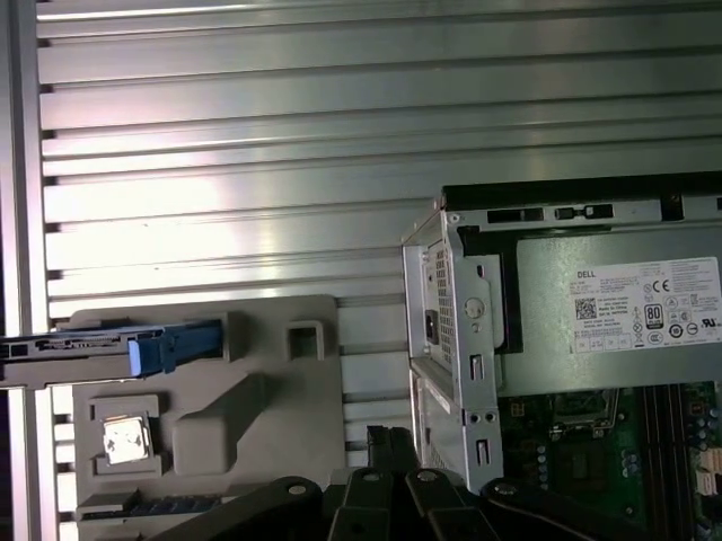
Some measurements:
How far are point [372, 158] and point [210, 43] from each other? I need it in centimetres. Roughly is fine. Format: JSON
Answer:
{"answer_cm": 17}
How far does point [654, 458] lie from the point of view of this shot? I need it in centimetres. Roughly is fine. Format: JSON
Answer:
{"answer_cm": 35}
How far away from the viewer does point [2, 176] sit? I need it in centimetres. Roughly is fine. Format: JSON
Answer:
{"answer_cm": 37}
